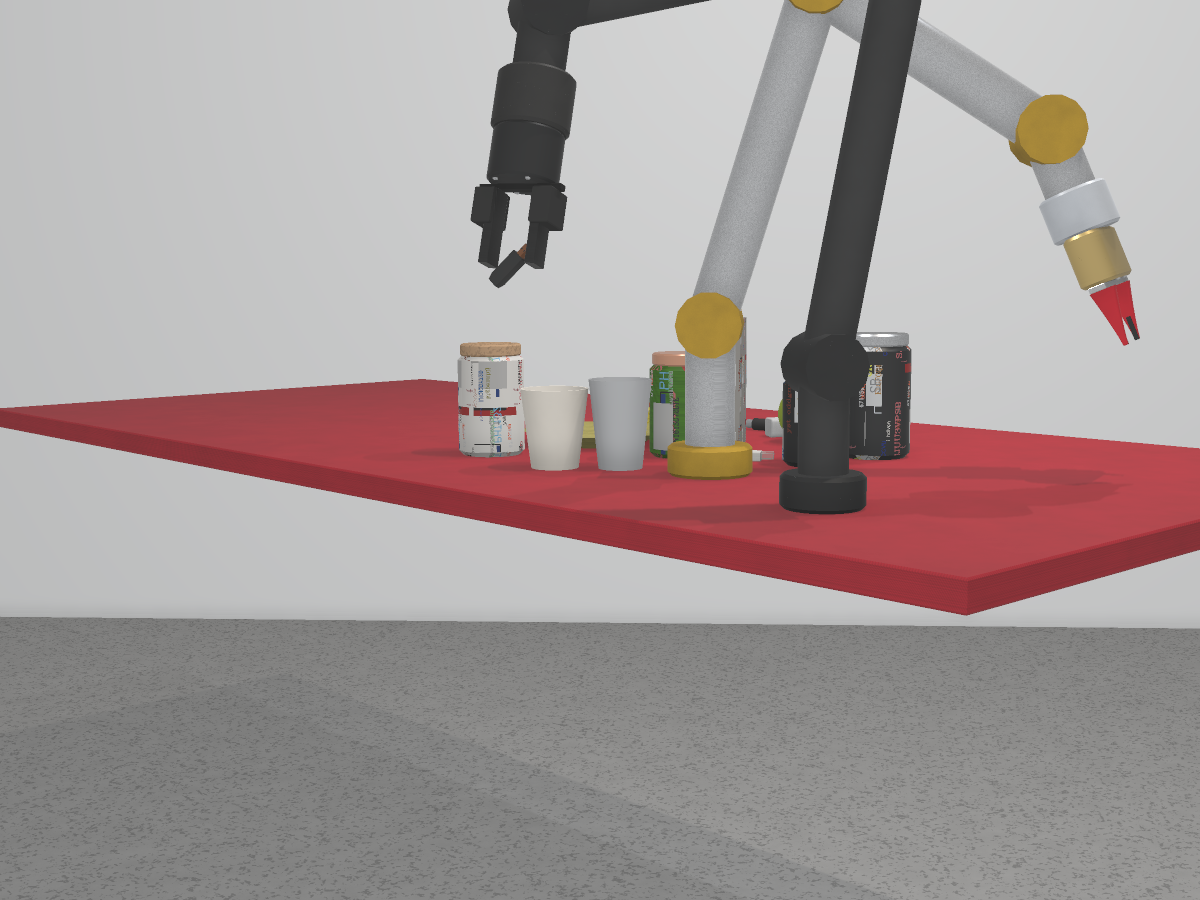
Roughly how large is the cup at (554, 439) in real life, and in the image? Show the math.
Real span ≈ 9.8 cm
Opposite edges: (554, 386), (554, 469)
Apparent span = 469 - 386 = 83 px
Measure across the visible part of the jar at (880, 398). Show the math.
Real span ≈ 15.4 cm
Opposite edges: (879, 459), (882, 332)
Apparent span = √((882 - 879)² + (459 - 332)²) = 127 px
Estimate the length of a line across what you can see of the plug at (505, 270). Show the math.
Real span ≈ 4.2 cm
Opposite edges: (493, 283), (525, 250)
Apparent span = √((525 - 493)² + (283 - 250)²) = 46 px
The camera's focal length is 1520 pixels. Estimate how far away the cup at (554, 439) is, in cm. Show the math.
Distance from the camera = focal length · real span / apparent span = 1520 · 9.8 / 83 = 179.5 cm
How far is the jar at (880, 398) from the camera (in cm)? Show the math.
Distance from the camera = focal length · real span / apparent span = 1520 · 15.4 / 127 = 184.3 cm
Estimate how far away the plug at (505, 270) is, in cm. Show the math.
Distance from the camera = focal length · real span / apparent span = 1520 · 4.2 / 46 = 138.8 cm
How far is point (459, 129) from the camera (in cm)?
430.0
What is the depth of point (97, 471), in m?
4.493
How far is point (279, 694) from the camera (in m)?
3.728
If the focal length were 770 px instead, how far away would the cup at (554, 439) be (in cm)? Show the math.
Distance from the camera = focal length · real span / apparent span = 770 · 9.8 / 83 = 90.9 cm
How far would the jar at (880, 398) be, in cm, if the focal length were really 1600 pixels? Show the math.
Distance from the camera = focal length · real span / apparent span = 1600 · 15.4 / 127 = 194.0 cm
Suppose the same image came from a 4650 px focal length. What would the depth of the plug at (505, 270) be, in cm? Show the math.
Distance from the camera = focal length · real span / apparent span = 4650 · 4.2 / 46 = 424.6 cm
